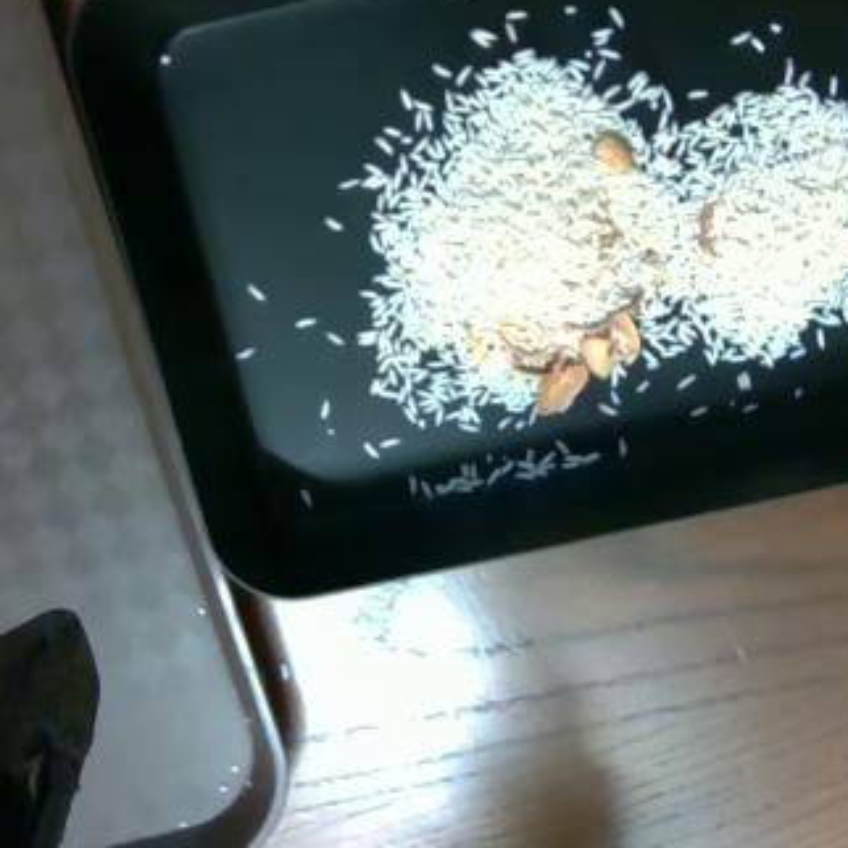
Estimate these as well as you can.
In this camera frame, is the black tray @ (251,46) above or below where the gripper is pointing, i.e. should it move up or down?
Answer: Up
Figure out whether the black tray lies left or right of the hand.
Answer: Left
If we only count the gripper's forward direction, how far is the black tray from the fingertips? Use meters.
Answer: 0.212 m
